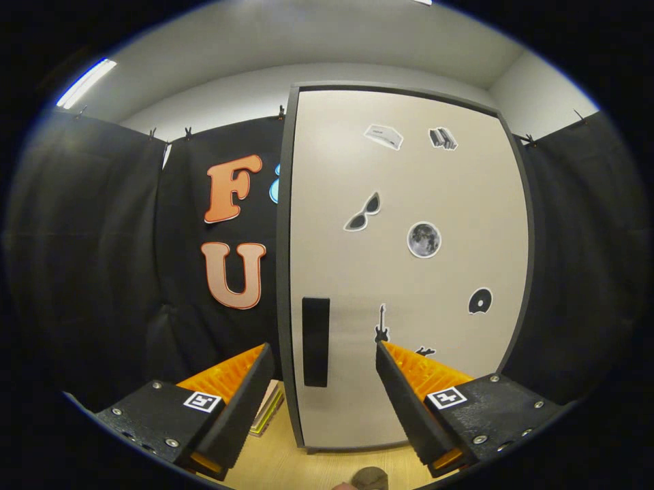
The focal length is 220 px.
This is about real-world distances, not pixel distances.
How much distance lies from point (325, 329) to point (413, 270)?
13.3 cm

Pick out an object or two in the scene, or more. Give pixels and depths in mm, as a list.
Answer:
- cabinet door (405,272): 247 mm
- dark handle (316,341): 255 mm

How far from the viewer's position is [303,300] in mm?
257

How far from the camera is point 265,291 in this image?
793mm

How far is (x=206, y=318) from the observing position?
0.835 metres

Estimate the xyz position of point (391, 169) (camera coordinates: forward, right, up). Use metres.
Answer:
(0.254, 0.079, 0.107)

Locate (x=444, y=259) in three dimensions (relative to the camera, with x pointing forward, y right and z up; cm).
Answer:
(24.3, 14.2, -1.9)

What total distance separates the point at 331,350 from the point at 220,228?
2.546ft

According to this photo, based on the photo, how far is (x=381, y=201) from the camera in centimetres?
25.3

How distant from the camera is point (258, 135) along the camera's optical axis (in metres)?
0.891

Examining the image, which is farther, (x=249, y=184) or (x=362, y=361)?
(x=249, y=184)

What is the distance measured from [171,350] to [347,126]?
1.166 meters

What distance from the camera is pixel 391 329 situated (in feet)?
0.807

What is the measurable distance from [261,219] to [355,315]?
2.192 feet

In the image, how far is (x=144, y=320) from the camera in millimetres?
683

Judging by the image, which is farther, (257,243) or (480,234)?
(257,243)

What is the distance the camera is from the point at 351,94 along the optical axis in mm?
263

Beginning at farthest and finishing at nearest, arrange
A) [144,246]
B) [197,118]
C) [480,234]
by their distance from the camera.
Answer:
1. [197,118]
2. [144,246]
3. [480,234]
